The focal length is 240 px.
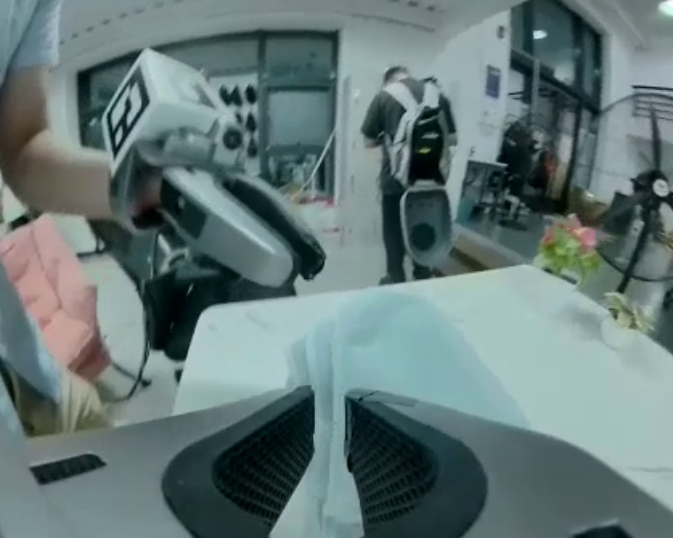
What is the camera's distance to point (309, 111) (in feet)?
8.79

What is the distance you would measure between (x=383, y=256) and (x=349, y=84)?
176.9cm

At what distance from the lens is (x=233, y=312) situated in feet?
1.07

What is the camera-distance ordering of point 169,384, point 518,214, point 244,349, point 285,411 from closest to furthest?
1. point 285,411
2. point 244,349
3. point 169,384
4. point 518,214

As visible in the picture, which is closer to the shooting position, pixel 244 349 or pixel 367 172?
pixel 244 349

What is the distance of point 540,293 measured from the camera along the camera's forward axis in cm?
38.3

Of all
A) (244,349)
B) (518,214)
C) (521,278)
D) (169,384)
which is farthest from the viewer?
(518,214)

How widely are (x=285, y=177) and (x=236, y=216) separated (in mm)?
3047

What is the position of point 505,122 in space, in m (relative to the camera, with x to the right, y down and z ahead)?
(2.405, -2.084, 2.765)

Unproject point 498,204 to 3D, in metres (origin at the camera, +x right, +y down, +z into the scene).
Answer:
(2.362, -0.939, 3.114)

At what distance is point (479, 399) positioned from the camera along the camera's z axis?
0.20 meters

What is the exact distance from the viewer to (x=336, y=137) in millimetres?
2730

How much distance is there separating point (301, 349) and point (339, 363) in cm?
4.9

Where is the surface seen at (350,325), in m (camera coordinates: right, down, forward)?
(0.019, 0.073, 0.310)

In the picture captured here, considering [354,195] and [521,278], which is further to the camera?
[354,195]

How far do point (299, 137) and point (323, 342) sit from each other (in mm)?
3062

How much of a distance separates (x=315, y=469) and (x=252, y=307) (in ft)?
0.78

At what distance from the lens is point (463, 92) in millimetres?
2489

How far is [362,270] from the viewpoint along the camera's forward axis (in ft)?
7.25

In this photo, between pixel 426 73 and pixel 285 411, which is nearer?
pixel 285 411

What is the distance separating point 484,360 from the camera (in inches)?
9.83

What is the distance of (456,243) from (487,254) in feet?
1.11

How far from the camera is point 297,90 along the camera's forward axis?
8.393 feet
